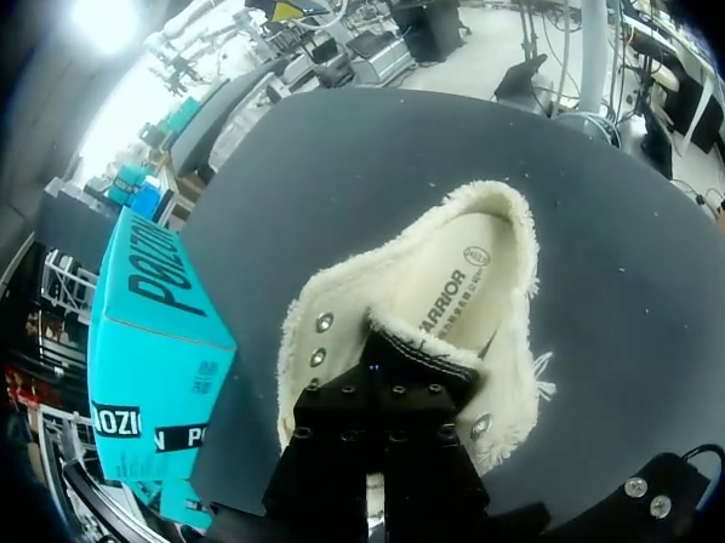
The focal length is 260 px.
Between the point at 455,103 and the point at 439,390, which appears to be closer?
the point at 439,390

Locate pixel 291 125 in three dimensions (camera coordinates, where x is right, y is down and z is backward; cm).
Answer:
(-12.4, -25.0, -37.7)

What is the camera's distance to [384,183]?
233 mm

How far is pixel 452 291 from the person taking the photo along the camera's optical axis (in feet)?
0.471

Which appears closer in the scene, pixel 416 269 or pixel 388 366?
pixel 388 366

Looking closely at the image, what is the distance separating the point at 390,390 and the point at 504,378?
0.041 meters

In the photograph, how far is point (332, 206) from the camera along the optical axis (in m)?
0.253

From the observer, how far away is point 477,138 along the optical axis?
0.204 m

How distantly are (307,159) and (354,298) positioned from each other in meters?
0.263

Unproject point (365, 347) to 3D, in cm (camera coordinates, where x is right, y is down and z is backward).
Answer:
(0.1, 3.5, -11.4)

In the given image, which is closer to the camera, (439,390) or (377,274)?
(439,390)

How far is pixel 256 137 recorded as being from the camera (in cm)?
43.3

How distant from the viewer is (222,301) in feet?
0.955

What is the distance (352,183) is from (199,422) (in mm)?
338

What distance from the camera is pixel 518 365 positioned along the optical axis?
0.069 metres

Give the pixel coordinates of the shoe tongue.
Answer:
[416, 348]

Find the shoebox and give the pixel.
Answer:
[148,337]

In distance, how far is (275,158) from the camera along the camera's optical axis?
13.85 inches

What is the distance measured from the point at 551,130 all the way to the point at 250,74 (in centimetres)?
143.9
